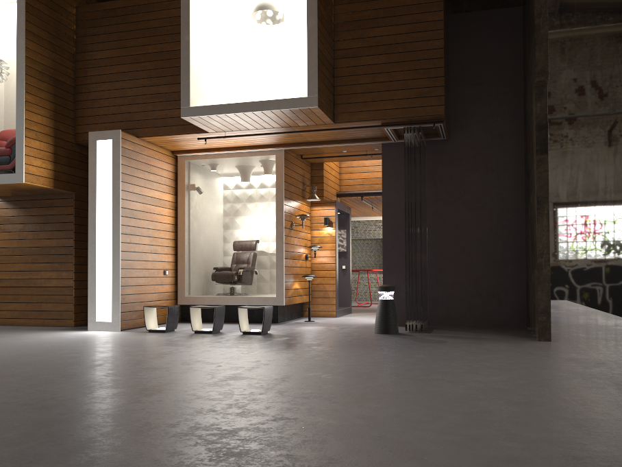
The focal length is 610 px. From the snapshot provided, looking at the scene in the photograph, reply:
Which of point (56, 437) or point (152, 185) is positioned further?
point (152, 185)

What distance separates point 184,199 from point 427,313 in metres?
4.75

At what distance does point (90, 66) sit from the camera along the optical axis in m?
10.2

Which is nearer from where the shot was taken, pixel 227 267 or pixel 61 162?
pixel 61 162

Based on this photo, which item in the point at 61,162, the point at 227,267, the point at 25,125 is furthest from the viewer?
the point at 227,267

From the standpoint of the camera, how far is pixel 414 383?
4.61 m

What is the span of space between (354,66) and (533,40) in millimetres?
2478

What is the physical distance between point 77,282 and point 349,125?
5163mm

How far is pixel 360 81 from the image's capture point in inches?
352

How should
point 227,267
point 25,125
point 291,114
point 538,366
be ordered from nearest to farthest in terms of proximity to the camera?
point 538,366 < point 291,114 < point 25,125 < point 227,267

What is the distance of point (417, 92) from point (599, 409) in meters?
5.88

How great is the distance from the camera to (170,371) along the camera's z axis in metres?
5.30

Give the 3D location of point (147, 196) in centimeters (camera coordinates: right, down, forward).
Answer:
(-271, -61, 1014)

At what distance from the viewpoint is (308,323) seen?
10525 mm

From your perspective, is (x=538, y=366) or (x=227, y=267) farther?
(x=227, y=267)

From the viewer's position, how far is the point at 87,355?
6.40m

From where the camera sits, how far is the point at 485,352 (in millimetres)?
6408

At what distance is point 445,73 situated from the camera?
8.96 metres

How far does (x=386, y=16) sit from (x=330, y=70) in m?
1.12

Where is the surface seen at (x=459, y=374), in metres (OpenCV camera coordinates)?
(1.25, 1.18, 5.04)

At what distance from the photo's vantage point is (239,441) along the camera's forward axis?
3.02 meters

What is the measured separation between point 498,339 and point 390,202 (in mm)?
3252

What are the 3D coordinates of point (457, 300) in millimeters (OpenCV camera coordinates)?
(2355, 1071, 9708)
